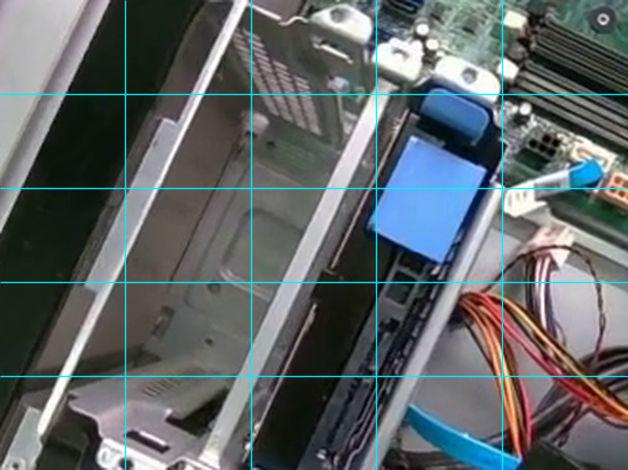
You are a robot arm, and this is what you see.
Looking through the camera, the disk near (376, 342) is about 19.1 centimetres away.
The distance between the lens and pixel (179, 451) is 19.9 centimetres.
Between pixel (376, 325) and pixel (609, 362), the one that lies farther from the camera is pixel (609, 362).
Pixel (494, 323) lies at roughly 28.9 centimetres from the camera.
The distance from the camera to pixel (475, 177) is 18.9 centimetres.
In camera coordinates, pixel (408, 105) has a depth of 19.7 centimetres.
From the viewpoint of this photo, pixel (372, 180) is 19.4 centimetres away.
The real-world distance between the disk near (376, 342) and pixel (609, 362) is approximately 14.1 centimetres.
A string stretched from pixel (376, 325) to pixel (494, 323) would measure 11.3 centimetres.
